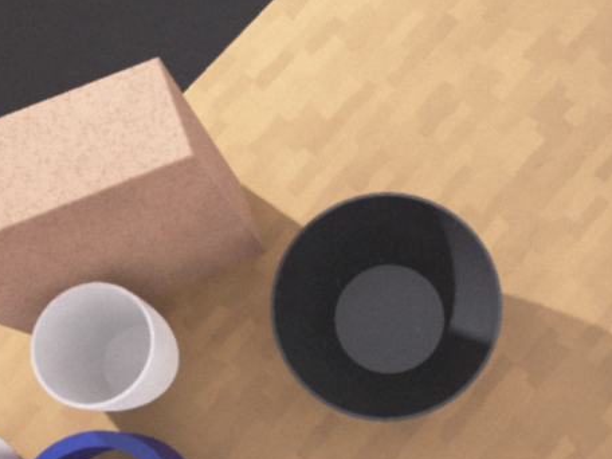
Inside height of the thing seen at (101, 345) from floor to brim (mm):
78
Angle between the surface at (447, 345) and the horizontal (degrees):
57
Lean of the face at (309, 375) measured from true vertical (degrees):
24
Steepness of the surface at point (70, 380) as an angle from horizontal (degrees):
86
